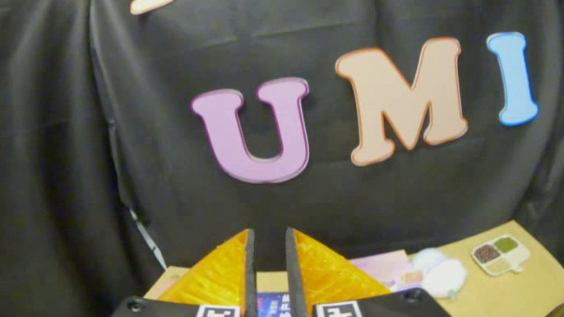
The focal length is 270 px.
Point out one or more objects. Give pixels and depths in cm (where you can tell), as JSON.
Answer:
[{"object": "tan table", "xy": [510, 306]}, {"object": "small divided dish", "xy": [501, 254]}, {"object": "blue card", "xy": [274, 313], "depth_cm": 53.2}]

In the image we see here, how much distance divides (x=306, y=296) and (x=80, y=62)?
938mm

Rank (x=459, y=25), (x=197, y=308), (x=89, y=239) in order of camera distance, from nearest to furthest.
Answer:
(x=197, y=308) → (x=459, y=25) → (x=89, y=239)

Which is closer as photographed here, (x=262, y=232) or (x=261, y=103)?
(x=261, y=103)

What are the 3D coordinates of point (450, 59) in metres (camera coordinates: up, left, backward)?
(0.279, -0.446, -0.560)

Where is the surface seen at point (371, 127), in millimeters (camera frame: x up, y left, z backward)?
(85, -227, -654)

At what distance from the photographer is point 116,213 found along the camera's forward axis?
2.413 ft

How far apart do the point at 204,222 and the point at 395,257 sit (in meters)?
0.588

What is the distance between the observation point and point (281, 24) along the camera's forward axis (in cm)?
59.6

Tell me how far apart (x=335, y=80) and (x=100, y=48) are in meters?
0.742

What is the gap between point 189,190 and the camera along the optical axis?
0.811 meters

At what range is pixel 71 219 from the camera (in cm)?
58.6

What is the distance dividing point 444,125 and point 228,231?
2.426ft

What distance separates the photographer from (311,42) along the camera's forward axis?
602 millimetres

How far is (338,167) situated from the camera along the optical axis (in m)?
0.705

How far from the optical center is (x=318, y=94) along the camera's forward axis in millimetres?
647

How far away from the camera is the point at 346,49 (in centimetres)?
59.5

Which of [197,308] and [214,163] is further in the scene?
[214,163]
